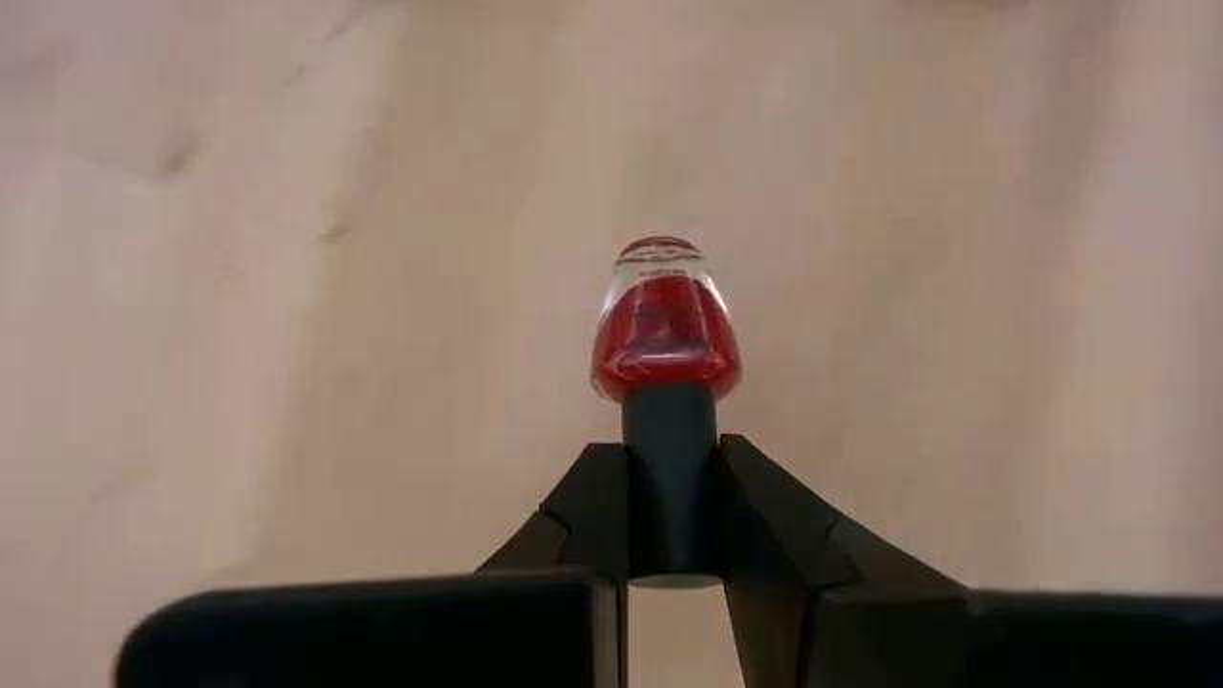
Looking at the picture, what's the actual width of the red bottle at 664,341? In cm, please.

roughly 2.3 cm

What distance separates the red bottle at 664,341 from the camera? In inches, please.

Estimated at 4.2 in.

